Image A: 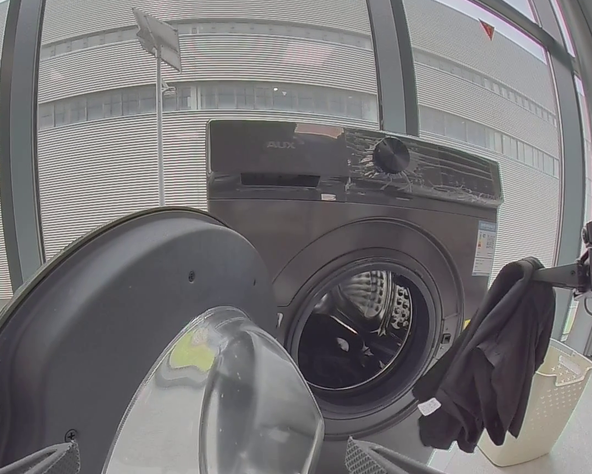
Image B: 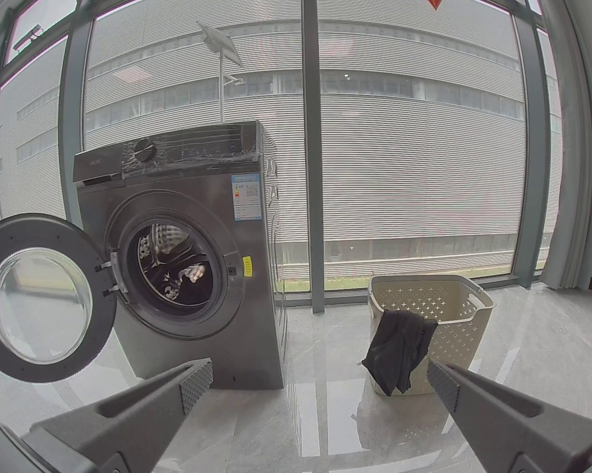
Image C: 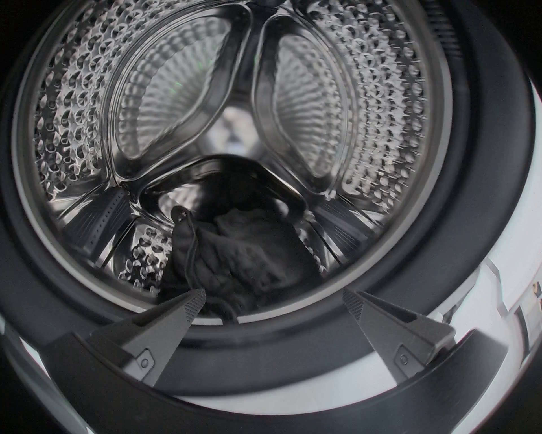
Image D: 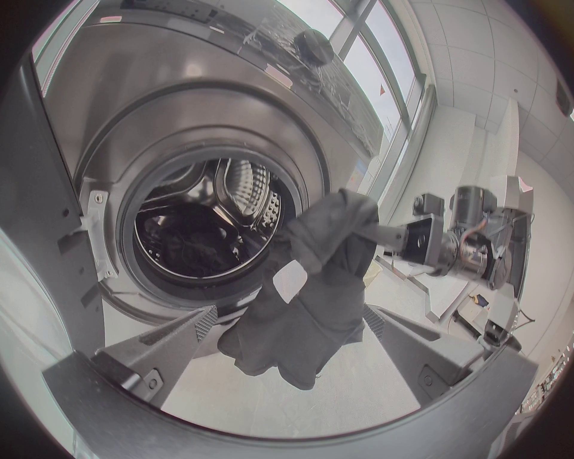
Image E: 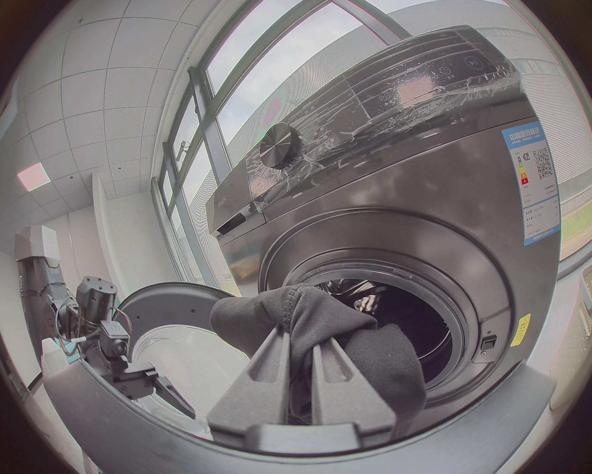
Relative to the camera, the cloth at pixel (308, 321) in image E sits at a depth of 7.3 centimetres.
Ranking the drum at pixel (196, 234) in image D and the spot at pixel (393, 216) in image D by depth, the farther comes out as the spot at pixel (393, 216) in image D.
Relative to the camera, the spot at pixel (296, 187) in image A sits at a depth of 45.6 centimetres.
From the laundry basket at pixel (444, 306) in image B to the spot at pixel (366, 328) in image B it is 40.2 centimetres.
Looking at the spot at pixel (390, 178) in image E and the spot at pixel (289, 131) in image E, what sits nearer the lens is the spot at pixel (390, 178) in image E.
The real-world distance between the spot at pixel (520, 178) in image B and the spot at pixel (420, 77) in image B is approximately 97.0 centimetres.
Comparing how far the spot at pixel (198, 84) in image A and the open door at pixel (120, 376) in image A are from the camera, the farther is the spot at pixel (198, 84) in image A.
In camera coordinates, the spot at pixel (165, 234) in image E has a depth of 285.1 centimetres.
